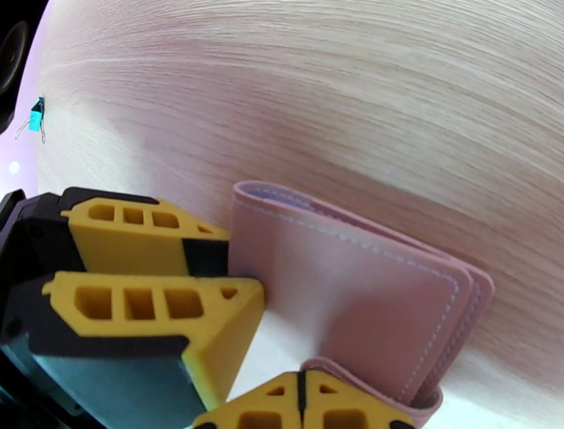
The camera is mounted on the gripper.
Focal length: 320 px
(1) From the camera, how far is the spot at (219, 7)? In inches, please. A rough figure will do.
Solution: 4 in from the camera.
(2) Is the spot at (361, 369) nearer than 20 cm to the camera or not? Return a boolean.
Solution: true
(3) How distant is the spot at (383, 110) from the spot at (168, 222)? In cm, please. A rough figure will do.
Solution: They're about 8 cm apart.
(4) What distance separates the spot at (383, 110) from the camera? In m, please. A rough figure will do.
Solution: Roughly 0.08 m from the viewpoint.
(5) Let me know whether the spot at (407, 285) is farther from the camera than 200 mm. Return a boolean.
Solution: false
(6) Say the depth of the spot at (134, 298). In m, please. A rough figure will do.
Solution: Close to 0.07 m.
